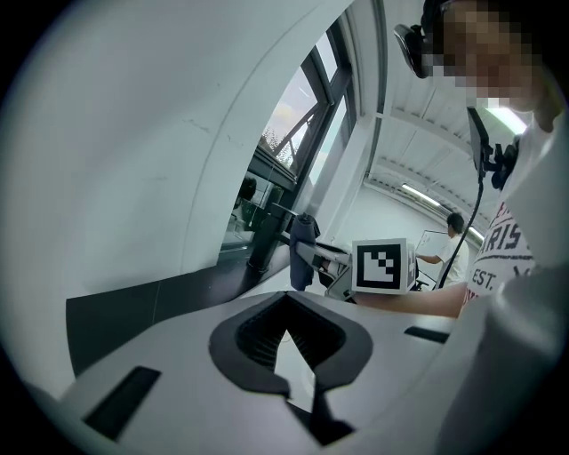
1. More than 0.1 m between the camera and pixel <212, 172>? Return a boolean.
True
2. Compared with pixel <294, 116>, is pixel <283, 108> closer to the camera? Return a boolean.
True
3. What's the length of the vector from pixel <234, 133> to pixel <316, 102>?
1.194 m
4. Checking: how far is pixel <316, 102> from my camera right now?
0.908 m
5. How far from pixel <212, 172> is pixel <294, 116>?
0.901 m
